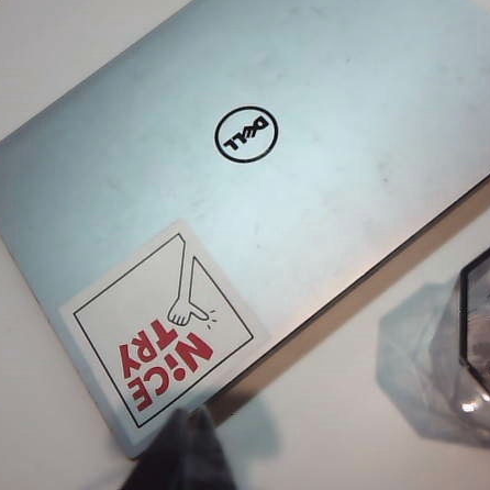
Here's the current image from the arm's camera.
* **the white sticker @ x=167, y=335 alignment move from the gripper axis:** 3.2 centimeters to the left; 10.7 centimeters down
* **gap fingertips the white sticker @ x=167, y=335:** 18.5 centimeters
